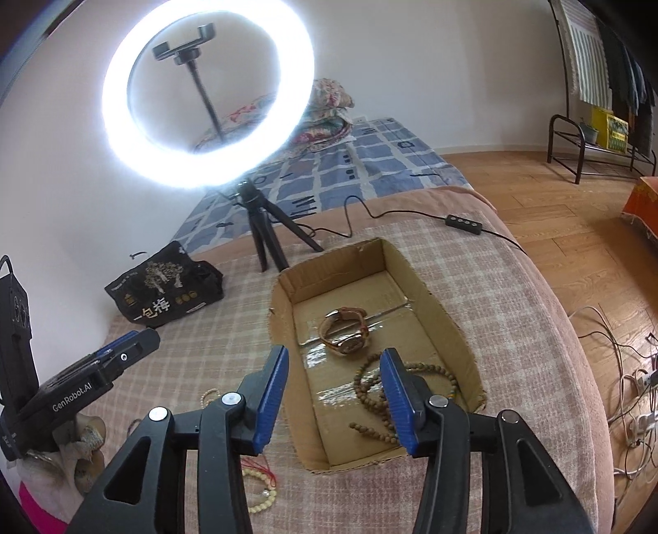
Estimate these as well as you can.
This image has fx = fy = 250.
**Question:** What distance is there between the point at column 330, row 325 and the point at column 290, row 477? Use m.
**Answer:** 0.196 metres

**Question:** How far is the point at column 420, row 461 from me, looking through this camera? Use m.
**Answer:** 0.194 metres

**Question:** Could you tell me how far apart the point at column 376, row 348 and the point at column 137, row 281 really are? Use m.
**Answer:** 0.438 metres

